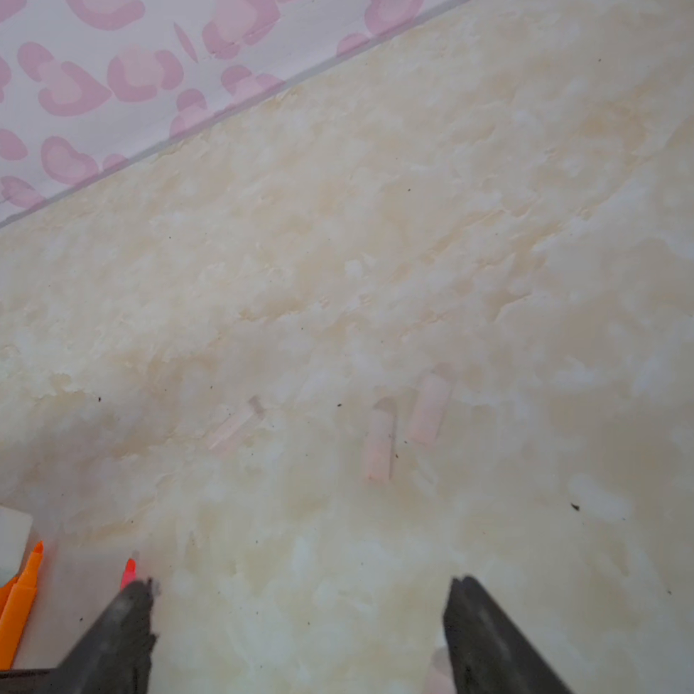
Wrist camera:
Operator: Is the orange pen at x=8, y=632 leftward or rightward of the gripper?
Robot: Left.
Operator: Is the gripper going to be short of the orange pen at x=8, y=632 even after moving 5.5 cm in the direction it points? True or false?
Robot: True.
Operator: What's the tool-frame vertical offset between the gripper's line and the orange pen at x=8, y=632?
Robot: Down by 21.2 cm.
